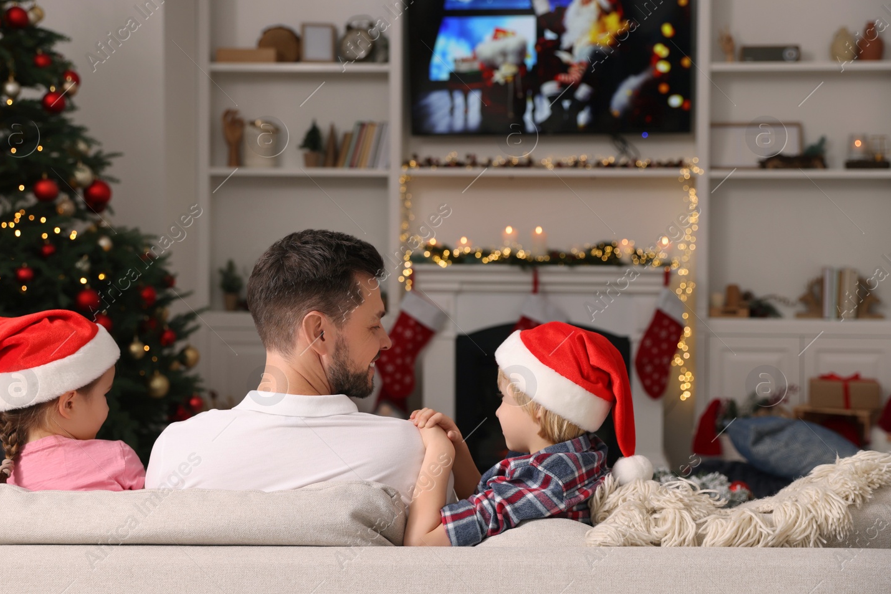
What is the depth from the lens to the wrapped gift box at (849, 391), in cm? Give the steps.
Opposite edges: (808, 390), (880, 391)
Real span parallel to the image plane ≈ 33.5 cm
Apparent span = sqrt((880 - 808)^2 + (391 - 390)^2) = 72 px
Focal length ≈ 810 px
Depth = focal length * real span / apparent span = 810 * 33.5 / 72 = 376.9 cm
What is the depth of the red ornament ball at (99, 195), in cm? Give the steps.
Opposite edges: (108, 184), (87, 205)
Real span parallel to the image plane ≈ 10.8 cm
Apparent span = sqrt((108 - 87)^2 + (205 - 184)^2) = 30 px
Depth = focal length * real span / apparent span = 810 * 10.8 / 30 = 291.6 cm
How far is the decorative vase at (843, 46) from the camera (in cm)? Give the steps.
Opposite edges: (842, 26), (842, 62)
Real span parallel to the image plane ≈ 17.5 cm
Apparent span = 62 - 26 = 36 px
Depth = focal length * real span / apparent span = 810 * 17.5 / 36 = 393.8 cm
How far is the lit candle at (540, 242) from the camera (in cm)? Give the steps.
Opposite edges: (538, 225), (538, 256)
Real span parallel to the image plane ≈ 15.0 cm
Apparent span = 256 - 225 = 31 px
Depth = focal length * real span / apparent span = 810 * 15.0 / 31 = 391.9 cm
